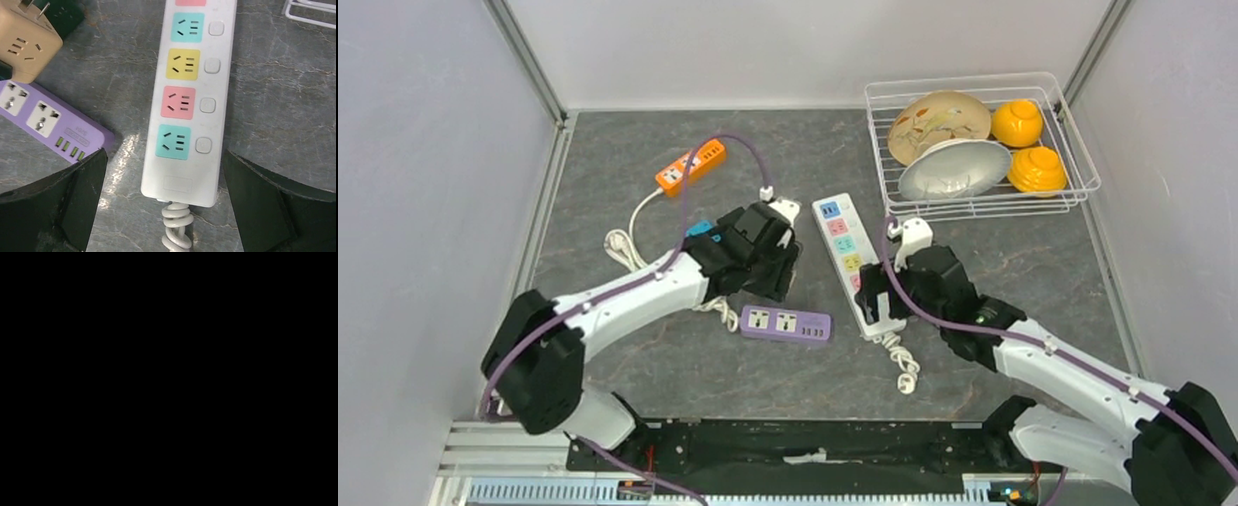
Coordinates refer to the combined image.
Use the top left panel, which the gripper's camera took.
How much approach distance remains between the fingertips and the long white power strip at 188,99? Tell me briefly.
Estimated 8 cm.
